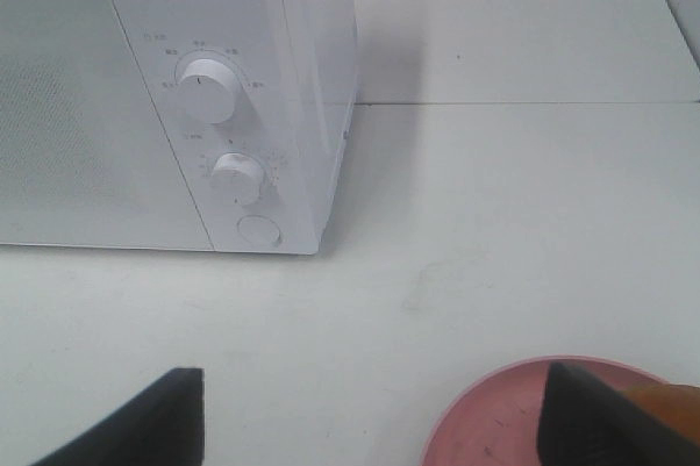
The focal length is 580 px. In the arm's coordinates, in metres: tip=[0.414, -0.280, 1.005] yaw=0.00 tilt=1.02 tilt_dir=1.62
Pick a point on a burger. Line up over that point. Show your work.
Burger: pixel (697, 421)
Spot straight below the gripper: below the picture
Error right in the picture ≈ 0.152 m
Error up in the picture ≈ 0.061 m
Picture right, in the arm's axes = (cos(yaw), sin(yaw)) = (cos(0.00), sin(0.00)) = (1.000, 0.000)
Picture up, in the arm's axes = (-sin(yaw), cos(yaw)) = (0.000, 1.000)
Move = error right × picture right + error up × picture up = 0.152 × (1.000, 0.000) + 0.061 × (0.000, 1.000) = (0.152, 0.061) m
New position = tip + move = (0.414, -0.280) + (0.152, 0.061) = (0.566, -0.219) m
Distance to move = √(0.152² + 0.061²) = 0.164 m
Lined up to begin with (within 0.02 m)? 0.164 ≥ 0.02, so no
